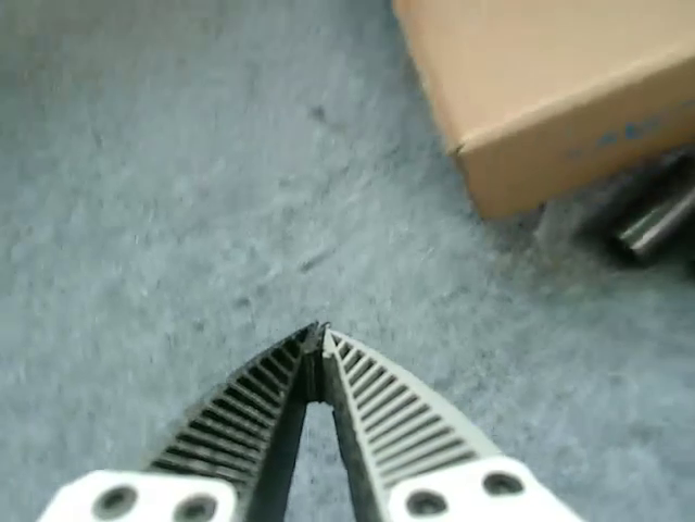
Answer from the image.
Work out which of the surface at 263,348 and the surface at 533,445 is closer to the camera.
the surface at 533,445

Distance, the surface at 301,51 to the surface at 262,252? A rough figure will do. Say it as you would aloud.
one hundred seven millimetres

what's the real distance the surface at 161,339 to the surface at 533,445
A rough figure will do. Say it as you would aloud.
one hundred seventy millimetres

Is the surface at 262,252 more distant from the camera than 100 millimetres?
yes

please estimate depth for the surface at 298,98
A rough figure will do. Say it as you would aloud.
two hundred forty-two millimetres

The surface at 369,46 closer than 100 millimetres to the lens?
no

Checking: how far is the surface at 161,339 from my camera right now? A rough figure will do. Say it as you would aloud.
two hundred thirty-seven millimetres

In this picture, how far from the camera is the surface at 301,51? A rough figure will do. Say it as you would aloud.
two hundred fifty millimetres

